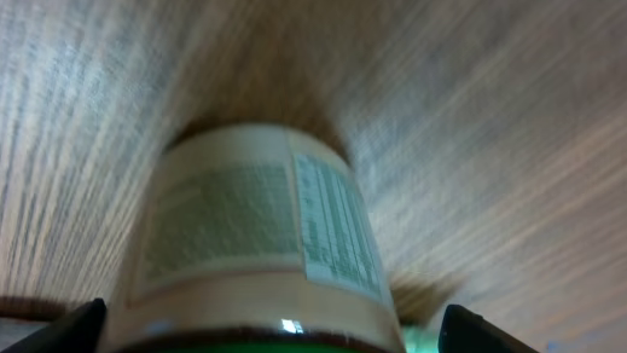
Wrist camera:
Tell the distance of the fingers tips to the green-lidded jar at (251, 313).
It's 3.5 centimeters.
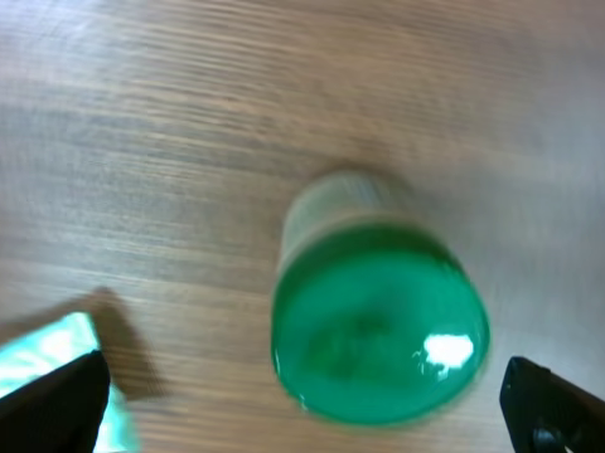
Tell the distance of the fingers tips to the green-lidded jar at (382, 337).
It's 2.8 centimeters.
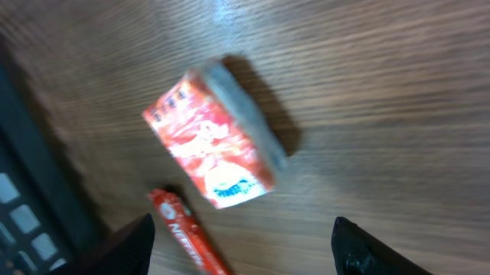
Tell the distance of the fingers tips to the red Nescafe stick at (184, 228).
It's 12.2 centimeters.
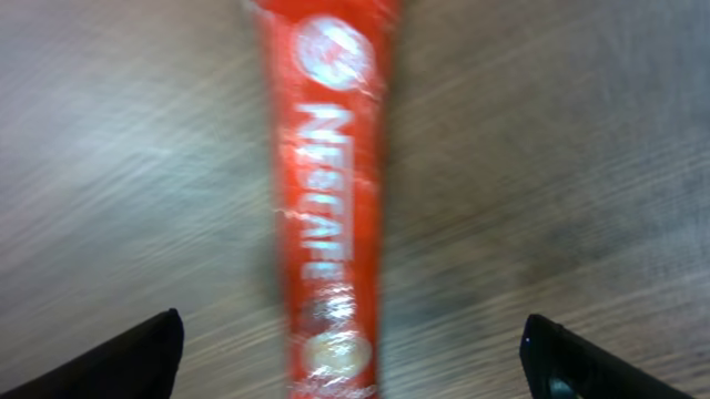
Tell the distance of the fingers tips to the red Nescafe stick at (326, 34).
It's 7.7 centimeters.
